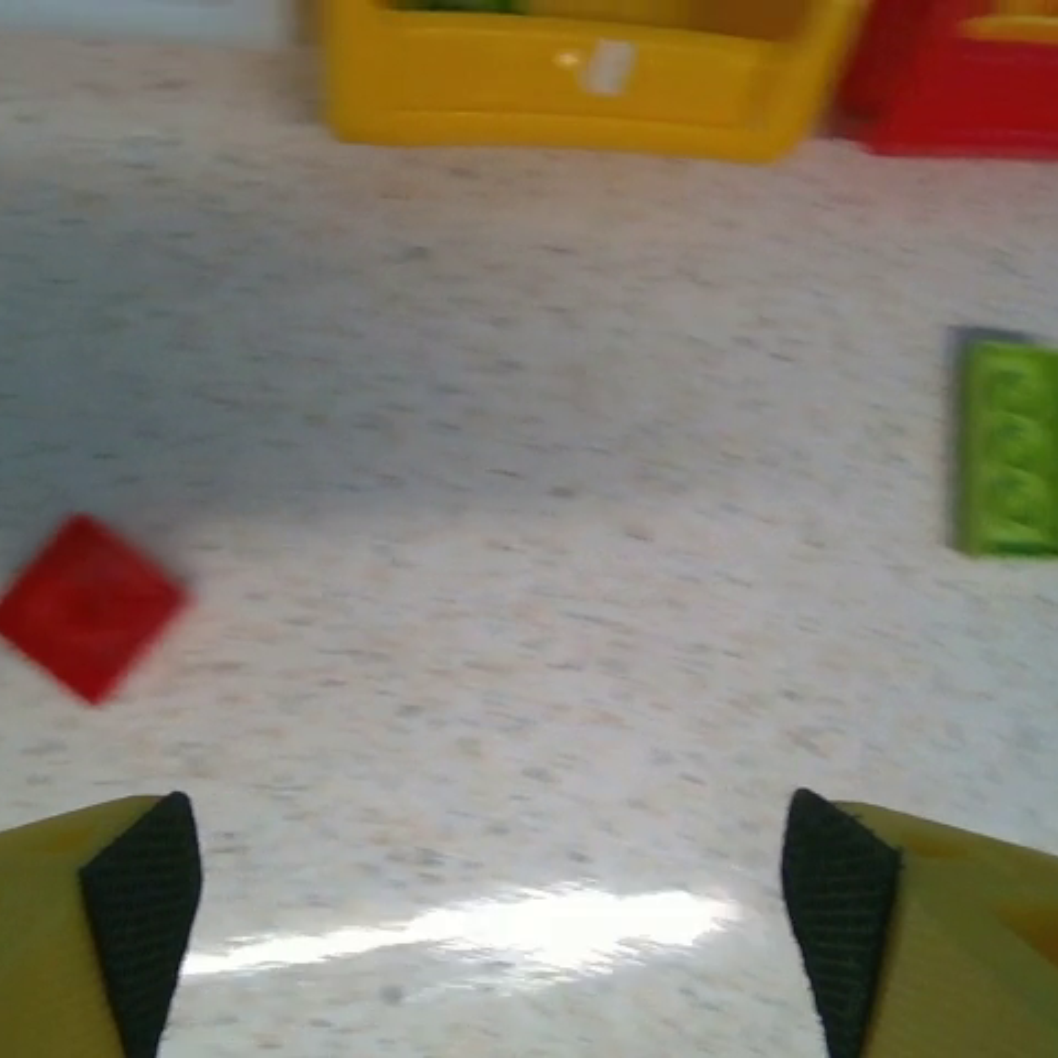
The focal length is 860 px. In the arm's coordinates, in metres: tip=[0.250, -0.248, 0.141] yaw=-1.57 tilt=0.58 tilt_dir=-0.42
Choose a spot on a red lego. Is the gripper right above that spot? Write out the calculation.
Red lego: pixel (91, 605)
Where the gripper would land: (363, 689)
Gap right in the picture: about -0.062 m
Gap up in the picture: about 0.022 m
Picture right, in the arm's axes = (cos(yaw), sin(yaw)) = (cos(-1.57), sin(-1.57)) = (0.001, -1.000)
Picture up, in the arm's axes = (-sin(yaw), cos(yaw)) = (1.000, 0.001)
Move = gap right * picture right + gap up * picture up = -0.062 * (0.001, -1.000) + 0.022 * (1.000, 0.001) = (0.022, 0.062) m
Target = tip + move = (0.250, -0.248) + (0.022, 0.062) = (0.272, -0.186) m
Distance to move = sqrt(0.022^2 + 0.062^2) = 0.066 m
Lined up (within 0.02 m)? 0.066 >= 0.02, so no
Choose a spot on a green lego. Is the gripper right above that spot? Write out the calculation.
Green lego: pixel (1017, 395)
Where the gripper would land: (363, 689)
Gap right in the picture: about 0.193 m
Gap up in the picture: about 0.082 m
Picture right, in the arm's axes = (cos(yaw), sin(yaw)) = (cos(-1.57), sin(-1.57)) = (0.001, -1.000)
Picture up, in the arm's axes = (-sin(yaw), cos(yaw)) = (1.000, 0.001)
Move = gap right * picture right + gap up * picture up = 0.193 * (0.001, -1.000) + 0.082 * (1.000, 0.001) = (0.082, -0.193) m
Target = tip + move = (0.250, -0.248) + (0.082, -0.193) = (0.332, -0.441) m
Distance to move = sqrt(0.082^2 + (-0.193)^2) = 0.210 m
Lined up (within 0.02 m)? 0.210 >= 0.02, so no
